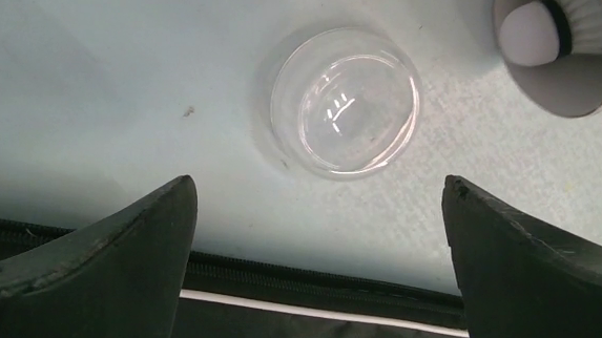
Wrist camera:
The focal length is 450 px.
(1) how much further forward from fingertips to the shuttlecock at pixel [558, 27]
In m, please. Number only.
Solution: 0.061
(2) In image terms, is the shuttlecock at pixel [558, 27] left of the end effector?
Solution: no
